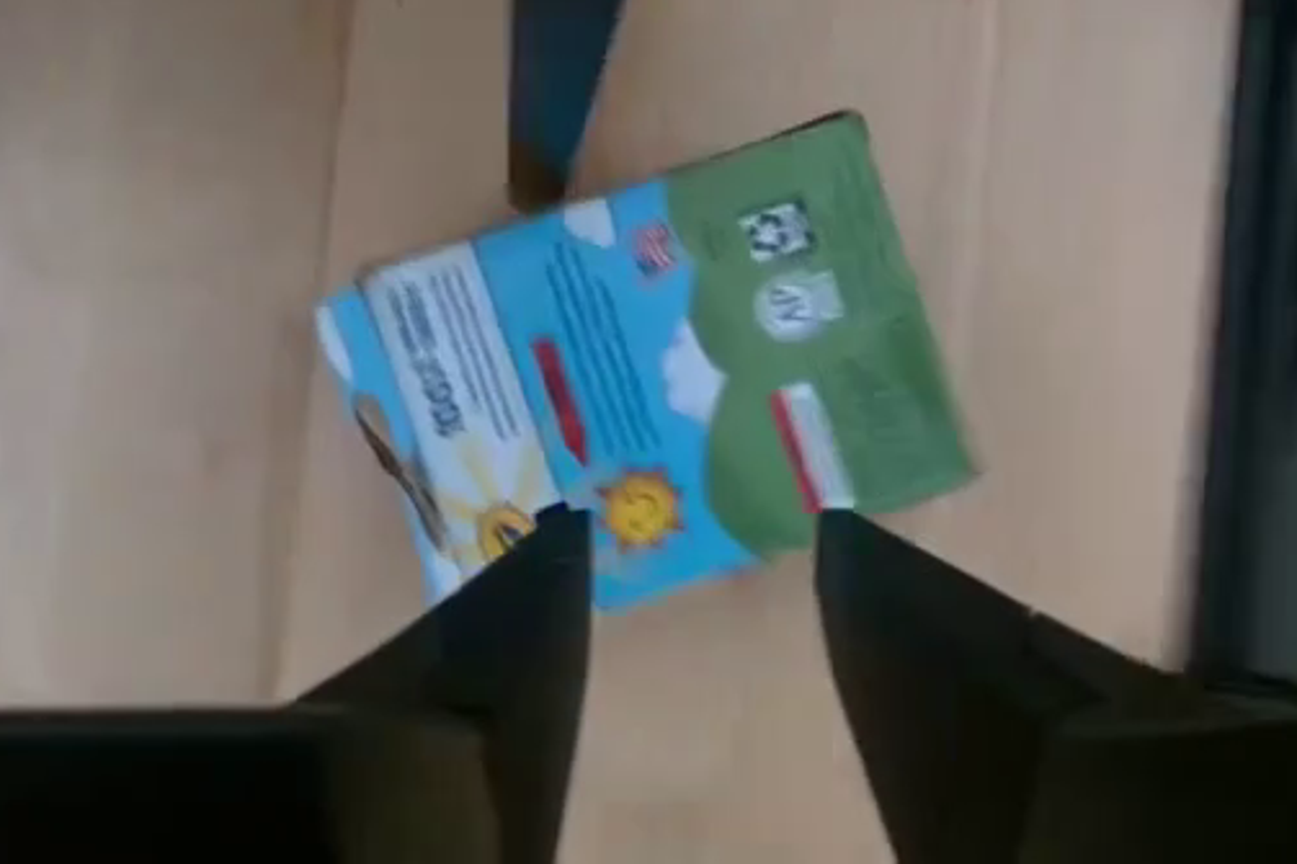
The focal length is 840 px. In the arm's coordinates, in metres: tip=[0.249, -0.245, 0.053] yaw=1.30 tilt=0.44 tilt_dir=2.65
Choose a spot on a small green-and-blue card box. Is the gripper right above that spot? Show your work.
Small green-and-blue card box: pixel (653, 401)
Where the gripper would land: (667, 531)
Error right in the image ~ -0.004 m
Error up in the image ~ 0.024 m
Image right, in the arm's axes = (cos(yaw), sin(yaw)) = (cos(1.30), sin(1.30)) = (0.267, 0.964)
Image up, in the arm's axes = (-sin(yaw), cos(yaw)) = (-0.964, 0.267)
Move = error right * image right + error up * image up = -0.004 * (0.267, 0.964) + 0.024 * (-0.964, 0.267) = (-0.024, 0.003) m
Goal = tip + move = (0.249, -0.245) + (-0.024, 0.003) = (0.225, -0.242) m
Distance to move = sqrt((-0.024)**2 + 0.003**2) = 0.024 m
Lined up (within 0.02 m)? 0.024 >= 0.02, so no
